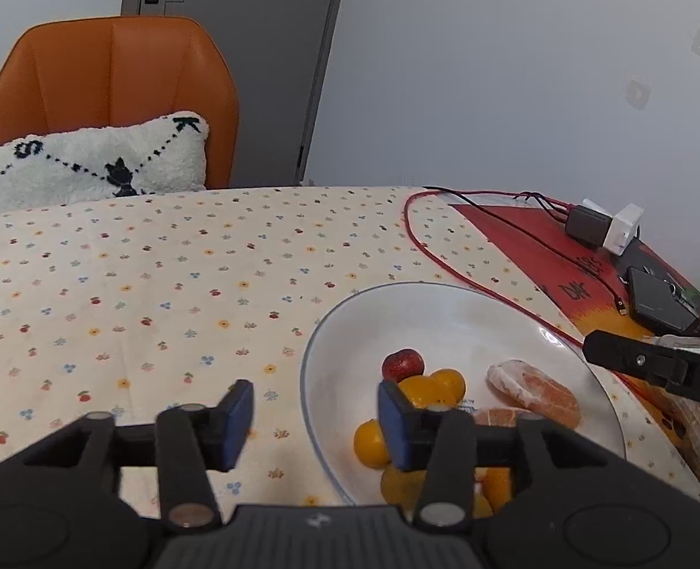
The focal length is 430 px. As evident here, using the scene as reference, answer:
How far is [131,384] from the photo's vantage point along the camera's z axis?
0.716 ft

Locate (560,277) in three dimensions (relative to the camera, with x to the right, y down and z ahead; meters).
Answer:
(0.247, -0.008, 0.459)

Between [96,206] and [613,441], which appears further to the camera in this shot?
[96,206]

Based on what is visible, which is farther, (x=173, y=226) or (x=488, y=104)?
(x=488, y=104)

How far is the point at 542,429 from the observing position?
0.286ft

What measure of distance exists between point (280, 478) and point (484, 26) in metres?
1.19

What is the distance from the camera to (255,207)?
0.41 m

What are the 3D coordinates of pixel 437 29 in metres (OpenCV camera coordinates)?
(0.281, -0.775, 1.123)

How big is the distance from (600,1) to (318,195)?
2.679 ft

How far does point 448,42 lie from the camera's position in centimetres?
110.0

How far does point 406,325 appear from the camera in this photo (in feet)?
0.94

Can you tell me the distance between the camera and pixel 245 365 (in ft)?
0.83

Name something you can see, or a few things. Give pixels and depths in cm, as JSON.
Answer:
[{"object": "white plate", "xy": [467, 318], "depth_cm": 30.0}, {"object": "desk", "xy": [93, 278], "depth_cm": 27.7}]

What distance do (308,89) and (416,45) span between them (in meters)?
0.69

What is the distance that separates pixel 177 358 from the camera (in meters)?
0.24

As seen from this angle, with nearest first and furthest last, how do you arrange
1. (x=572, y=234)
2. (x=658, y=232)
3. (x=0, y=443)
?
(x=0, y=443), (x=572, y=234), (x=658, y=232)

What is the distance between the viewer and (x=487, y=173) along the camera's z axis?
108.1 cm

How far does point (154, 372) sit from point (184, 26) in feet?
2.40
